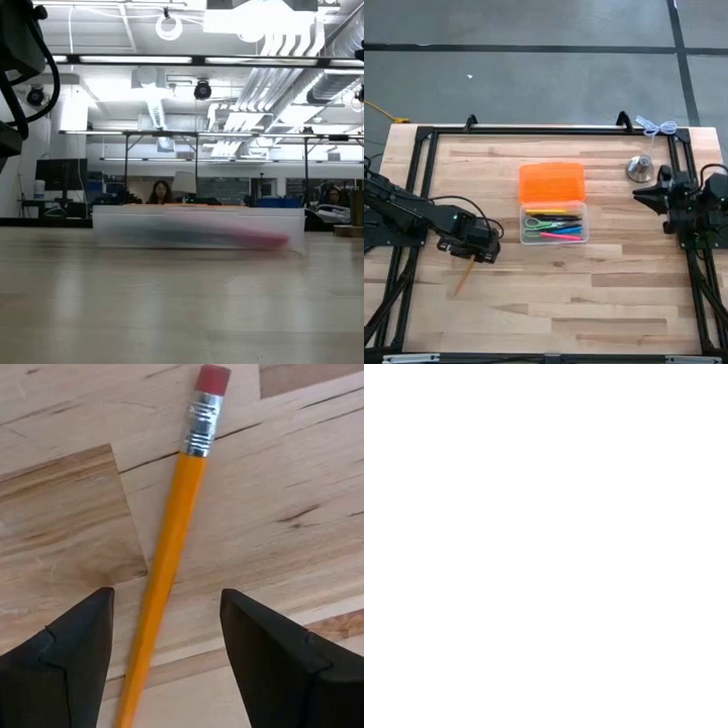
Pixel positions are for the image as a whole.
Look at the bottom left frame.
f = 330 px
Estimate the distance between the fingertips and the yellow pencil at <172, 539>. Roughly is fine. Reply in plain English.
It's 3 centimetres.
